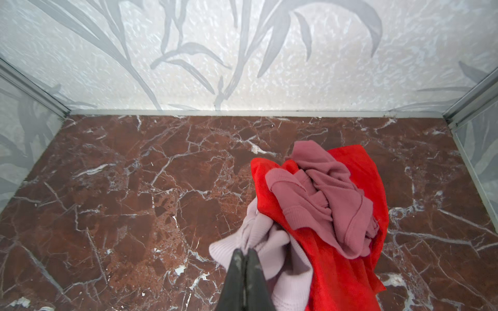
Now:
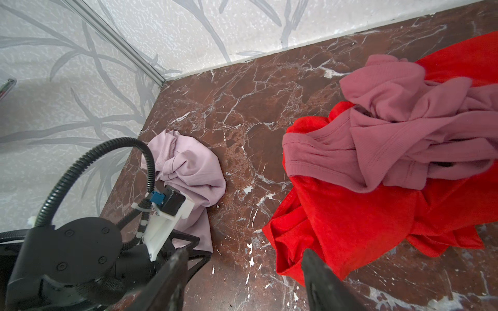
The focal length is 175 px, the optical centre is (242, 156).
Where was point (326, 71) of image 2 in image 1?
[253, 146]
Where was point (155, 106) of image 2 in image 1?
[52, 147]
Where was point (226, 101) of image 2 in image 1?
[156, 158]
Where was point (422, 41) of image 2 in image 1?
[315, 137]
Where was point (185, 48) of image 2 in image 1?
[103, 87]
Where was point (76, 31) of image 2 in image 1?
out of view
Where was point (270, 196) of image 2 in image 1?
[204, 276]
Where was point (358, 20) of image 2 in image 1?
[275, 106]
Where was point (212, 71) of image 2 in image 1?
[139, 117]
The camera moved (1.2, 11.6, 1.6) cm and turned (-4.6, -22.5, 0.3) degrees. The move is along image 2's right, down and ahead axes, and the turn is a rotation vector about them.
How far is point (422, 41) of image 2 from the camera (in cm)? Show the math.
Match in image 1: (315, 137)
Lens distortion: small, but non-square pixels can throw off triangulation
Depth by eye ≈ 31.2 cm
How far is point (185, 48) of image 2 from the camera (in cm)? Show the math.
Match in image 1: (103, 87)
Lens distortion: small, but non-square pixels can throw off triangulation
Depth by eye ≈ 62.5 cm
